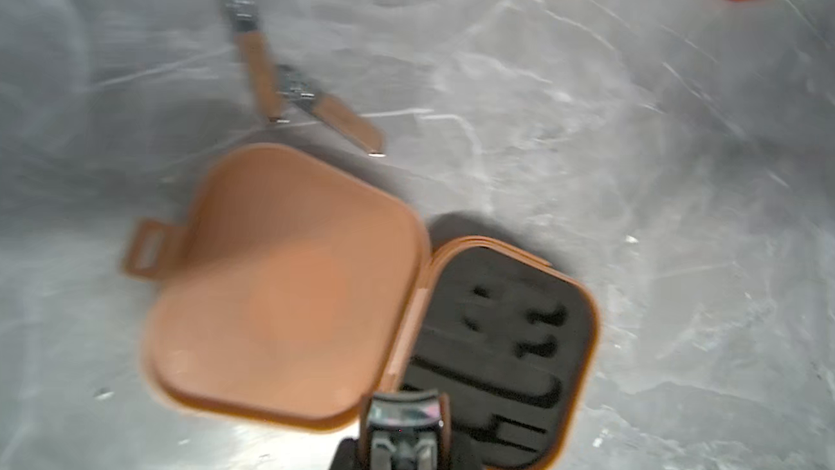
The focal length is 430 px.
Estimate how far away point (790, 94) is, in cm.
29.3
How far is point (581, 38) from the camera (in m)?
0.250
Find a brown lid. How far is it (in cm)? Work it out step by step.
Pixel: (290, 268)
Edges: (138, 233), (392, 343)
Apparent size = √((392 − 138)² + (343 − 233)²) = 277 px
Real size ≈ 12.6 cm
Depth = focal length × real size / apparent size = 430 × 12.6 / 277 = 19.6 cm
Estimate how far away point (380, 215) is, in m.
0.208
